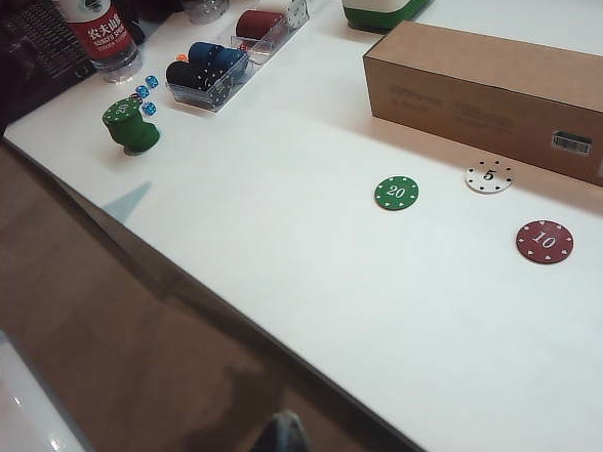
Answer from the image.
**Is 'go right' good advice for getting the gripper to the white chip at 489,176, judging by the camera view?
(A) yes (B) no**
(A)

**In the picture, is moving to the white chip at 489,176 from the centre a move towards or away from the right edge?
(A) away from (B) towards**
(B)

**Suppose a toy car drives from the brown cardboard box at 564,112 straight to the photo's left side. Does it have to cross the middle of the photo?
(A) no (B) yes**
(B)

